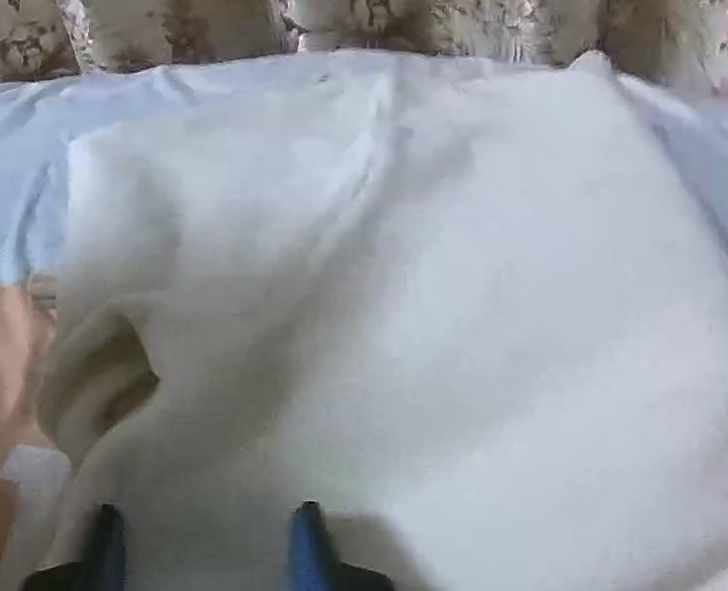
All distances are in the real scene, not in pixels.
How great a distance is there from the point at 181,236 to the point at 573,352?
0.12m

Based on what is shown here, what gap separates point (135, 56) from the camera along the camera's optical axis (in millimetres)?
557

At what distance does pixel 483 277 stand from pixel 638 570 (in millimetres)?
84

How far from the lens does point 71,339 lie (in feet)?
0.51

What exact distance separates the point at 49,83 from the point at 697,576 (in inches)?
18.10

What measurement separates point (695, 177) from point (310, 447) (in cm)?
24.3

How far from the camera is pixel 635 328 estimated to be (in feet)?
0.48

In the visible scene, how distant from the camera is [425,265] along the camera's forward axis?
0.17m

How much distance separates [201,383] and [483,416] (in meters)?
0.07

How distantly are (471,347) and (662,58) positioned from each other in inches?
22.10

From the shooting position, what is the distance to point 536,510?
0.406ft

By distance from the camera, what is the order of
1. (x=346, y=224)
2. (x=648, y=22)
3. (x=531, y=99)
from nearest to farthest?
(x=346, y=224) → (x=531, y=99) → (x=648, y=22)

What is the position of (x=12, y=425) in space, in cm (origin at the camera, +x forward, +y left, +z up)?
(17.5, 11.6, -4.2)

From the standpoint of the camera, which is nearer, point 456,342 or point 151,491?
point 151,491

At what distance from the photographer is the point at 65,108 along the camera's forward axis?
0.36 m

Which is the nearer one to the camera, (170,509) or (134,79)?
(170,509)

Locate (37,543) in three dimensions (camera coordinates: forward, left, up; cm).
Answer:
(14.6, 9.1, -7.1)

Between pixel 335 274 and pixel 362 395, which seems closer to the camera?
pixel 362 395

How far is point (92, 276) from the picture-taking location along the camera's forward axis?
0.17m

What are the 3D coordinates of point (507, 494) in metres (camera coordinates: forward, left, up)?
(0.128, -0.033, -0.042)

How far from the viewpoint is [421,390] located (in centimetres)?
14.3

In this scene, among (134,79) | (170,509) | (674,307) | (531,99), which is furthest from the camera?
(134,79)

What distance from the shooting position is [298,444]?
13.8 cm
